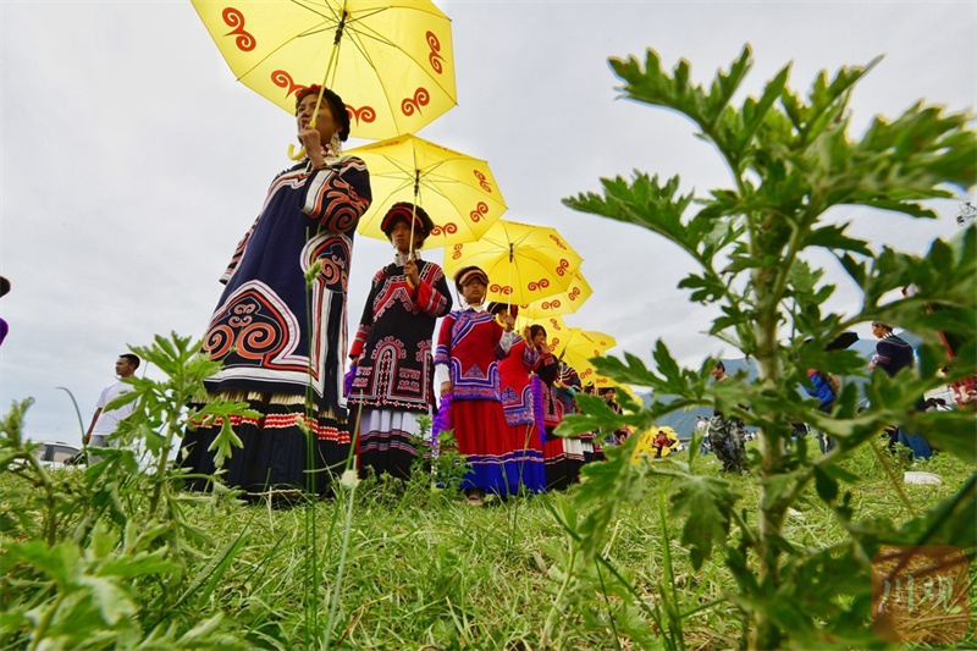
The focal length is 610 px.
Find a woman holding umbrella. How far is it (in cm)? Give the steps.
Location: (287, 320)
Opposite edges: (258, 492), (327, 93)
Apparent size = sqrt((327 - 258)**2 + (492 - 93)**2) = 405 px
True size ~ 157.9 cm
Distance from the camera = focal length * true size / apparent size = 610 * 157.9 / 405 = 237.8 cm
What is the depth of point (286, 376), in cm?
225.0
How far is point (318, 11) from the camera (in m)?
3.007
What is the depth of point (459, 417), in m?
3.470
